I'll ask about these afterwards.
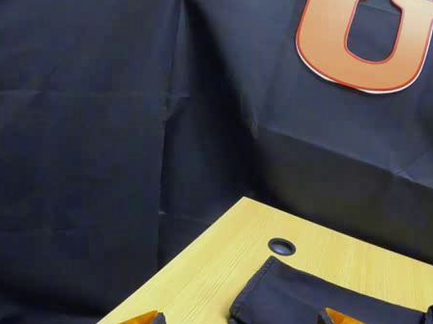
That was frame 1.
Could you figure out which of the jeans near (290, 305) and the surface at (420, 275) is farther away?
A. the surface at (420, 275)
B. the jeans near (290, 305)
A. the surface at (420, 275)
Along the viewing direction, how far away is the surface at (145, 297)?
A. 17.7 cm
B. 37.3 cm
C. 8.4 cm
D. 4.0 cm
B. 37.3 cm
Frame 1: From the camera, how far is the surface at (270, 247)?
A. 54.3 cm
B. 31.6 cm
A. 54.3 cm
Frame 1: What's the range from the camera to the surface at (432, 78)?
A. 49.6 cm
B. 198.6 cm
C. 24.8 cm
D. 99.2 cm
A. 49.6 cm
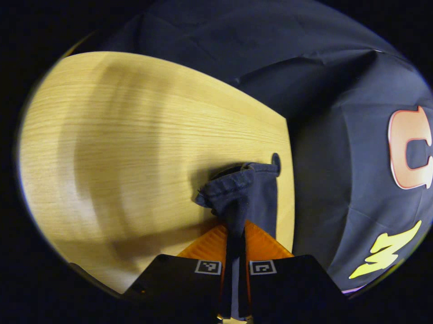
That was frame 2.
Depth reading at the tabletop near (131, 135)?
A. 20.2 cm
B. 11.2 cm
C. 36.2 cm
B. 11.2 cm
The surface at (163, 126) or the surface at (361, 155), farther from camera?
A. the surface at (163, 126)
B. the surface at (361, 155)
B. the surface at (361, 155)
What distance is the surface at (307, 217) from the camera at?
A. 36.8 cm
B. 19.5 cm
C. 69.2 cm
A. 36.8 cm
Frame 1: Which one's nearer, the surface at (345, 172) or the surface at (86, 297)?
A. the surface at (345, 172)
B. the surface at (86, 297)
A. the surface at (345, 172)
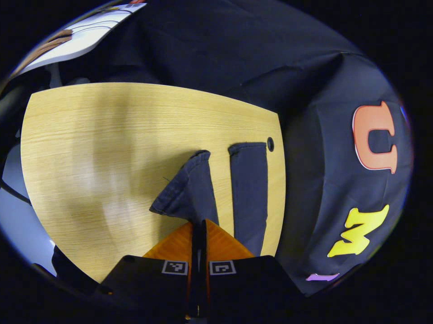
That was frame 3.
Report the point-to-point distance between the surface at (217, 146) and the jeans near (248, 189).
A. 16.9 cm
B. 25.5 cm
A. 16.9 cm
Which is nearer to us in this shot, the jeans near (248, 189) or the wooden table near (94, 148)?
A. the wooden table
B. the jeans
A. the wooden table
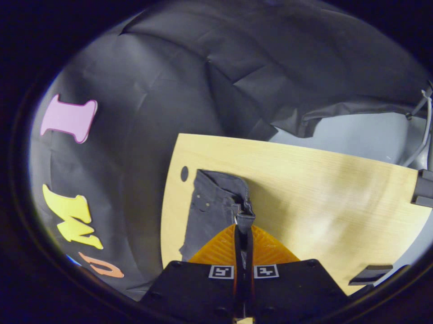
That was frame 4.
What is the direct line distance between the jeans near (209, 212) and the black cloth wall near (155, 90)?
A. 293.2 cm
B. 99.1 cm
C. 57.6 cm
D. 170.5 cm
C. 57.6 cm
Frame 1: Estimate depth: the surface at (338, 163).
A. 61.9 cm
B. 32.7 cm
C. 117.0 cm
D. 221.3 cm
A. 61.9 cm
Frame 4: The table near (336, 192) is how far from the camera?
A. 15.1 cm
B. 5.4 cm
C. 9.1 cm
A. 15.1 cm
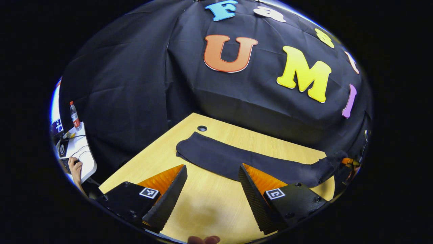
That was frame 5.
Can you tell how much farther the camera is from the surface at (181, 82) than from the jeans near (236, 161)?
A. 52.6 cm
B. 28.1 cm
B. 28.1 cm
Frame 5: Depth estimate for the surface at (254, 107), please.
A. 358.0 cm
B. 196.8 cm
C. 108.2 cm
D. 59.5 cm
D. 59.5 cm
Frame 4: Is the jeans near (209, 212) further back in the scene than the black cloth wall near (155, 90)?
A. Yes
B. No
B. No
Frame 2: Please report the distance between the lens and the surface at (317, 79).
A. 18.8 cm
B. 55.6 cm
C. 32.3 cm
C. 32.3 cm
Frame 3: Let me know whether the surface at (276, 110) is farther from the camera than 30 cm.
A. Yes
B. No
A. Yes
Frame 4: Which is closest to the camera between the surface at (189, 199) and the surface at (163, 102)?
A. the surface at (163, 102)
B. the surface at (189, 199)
B. the surface at (189, 199)
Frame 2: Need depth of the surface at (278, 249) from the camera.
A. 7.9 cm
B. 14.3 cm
A. 7.9 cm
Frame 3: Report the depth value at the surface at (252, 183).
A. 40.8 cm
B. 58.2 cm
A. 40.8 cm
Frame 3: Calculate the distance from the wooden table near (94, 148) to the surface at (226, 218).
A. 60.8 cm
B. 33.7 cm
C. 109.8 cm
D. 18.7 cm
B. 33.7 cm
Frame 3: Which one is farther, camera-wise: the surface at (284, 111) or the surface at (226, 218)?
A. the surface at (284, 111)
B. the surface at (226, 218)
A. the surface at (284, 111)
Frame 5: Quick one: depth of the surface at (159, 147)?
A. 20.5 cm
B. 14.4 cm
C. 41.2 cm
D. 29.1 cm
C. 41.2 cm
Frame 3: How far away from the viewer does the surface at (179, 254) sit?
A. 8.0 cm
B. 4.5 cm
A. 8.0 cm
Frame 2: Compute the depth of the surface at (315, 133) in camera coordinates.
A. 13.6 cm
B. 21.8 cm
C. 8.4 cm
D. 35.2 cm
D. 35.2 cm
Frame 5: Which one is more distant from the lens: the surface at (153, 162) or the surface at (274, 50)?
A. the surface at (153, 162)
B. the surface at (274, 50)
B. the surface at (274, 50)
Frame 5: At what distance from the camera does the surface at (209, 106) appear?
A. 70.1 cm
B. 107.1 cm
A. 70.1 cm
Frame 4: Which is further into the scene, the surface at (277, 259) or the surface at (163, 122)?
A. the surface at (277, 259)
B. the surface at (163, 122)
B. the surface at (163, 122)
